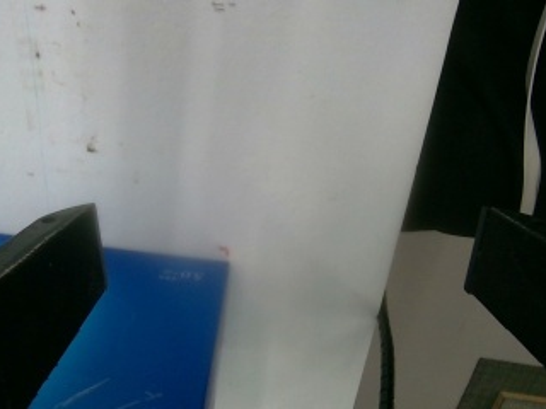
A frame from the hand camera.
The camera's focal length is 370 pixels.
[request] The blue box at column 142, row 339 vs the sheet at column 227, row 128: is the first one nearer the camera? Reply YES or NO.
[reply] YES
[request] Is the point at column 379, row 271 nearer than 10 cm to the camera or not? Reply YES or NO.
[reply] NO
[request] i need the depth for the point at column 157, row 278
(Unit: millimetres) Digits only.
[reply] 281
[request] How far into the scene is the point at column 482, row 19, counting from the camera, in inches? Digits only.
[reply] 13.4
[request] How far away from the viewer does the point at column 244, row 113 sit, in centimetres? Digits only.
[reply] 27.9
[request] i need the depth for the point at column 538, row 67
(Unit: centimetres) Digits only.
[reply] 34.8
